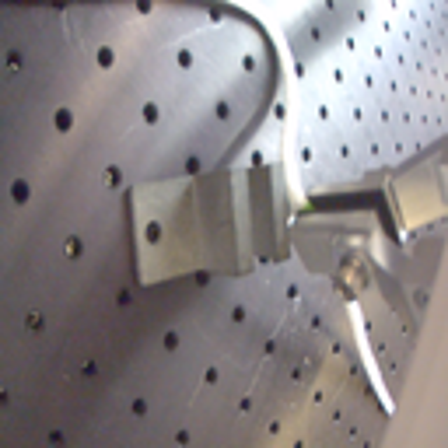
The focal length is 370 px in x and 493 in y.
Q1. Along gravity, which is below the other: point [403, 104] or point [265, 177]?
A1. Point [403, 104].

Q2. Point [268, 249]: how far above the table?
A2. Around 22 millimetres.

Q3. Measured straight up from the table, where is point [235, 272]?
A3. Around 27 millimetres.

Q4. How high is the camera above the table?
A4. Around 131 millimetres.

